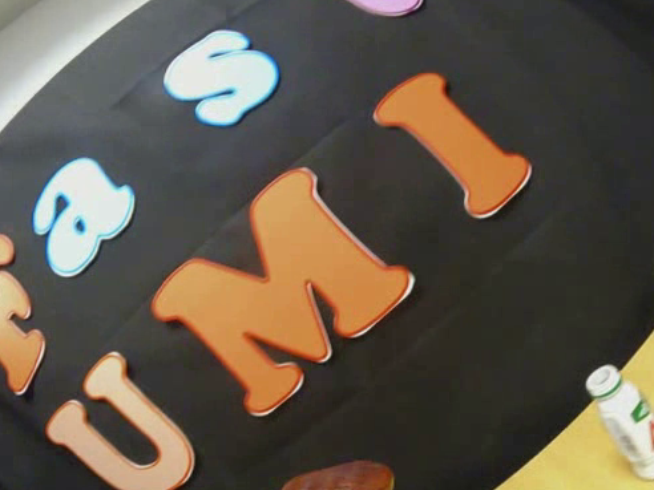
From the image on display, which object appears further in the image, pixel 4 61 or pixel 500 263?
pixel 4 61

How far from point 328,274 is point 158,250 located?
307mm

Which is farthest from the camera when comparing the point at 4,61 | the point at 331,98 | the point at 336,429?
the point at 4,61

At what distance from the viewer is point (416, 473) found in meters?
0.65

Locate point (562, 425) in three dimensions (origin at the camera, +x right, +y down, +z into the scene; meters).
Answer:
(0.454, 0.366, 0.646)

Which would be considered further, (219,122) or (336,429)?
(219,122)

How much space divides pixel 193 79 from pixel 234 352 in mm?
600

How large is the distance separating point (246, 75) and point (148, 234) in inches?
15.31

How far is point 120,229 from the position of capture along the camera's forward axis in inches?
28.73

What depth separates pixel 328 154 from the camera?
2.374 ft

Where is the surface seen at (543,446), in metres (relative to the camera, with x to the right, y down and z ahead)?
(0.416, 0.412, 0.641)

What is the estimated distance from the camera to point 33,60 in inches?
35.26

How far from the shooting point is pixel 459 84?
73.0 cm

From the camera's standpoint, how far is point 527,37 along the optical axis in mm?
734

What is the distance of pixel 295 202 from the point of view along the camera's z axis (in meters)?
0.71

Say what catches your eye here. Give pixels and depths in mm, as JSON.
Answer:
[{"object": "small bottle", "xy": [633, 422], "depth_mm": 328}]

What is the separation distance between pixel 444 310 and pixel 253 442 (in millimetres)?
432

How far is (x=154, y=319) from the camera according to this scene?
2.315 feet
